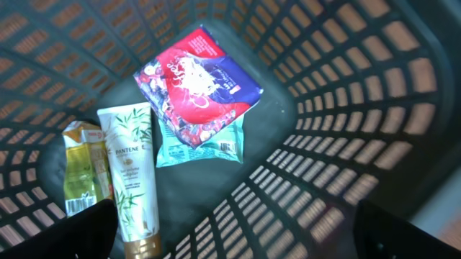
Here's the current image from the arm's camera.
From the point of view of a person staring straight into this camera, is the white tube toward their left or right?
right
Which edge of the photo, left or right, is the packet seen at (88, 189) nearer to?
left
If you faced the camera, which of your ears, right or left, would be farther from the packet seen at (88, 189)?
left
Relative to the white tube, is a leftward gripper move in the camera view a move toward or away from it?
toward
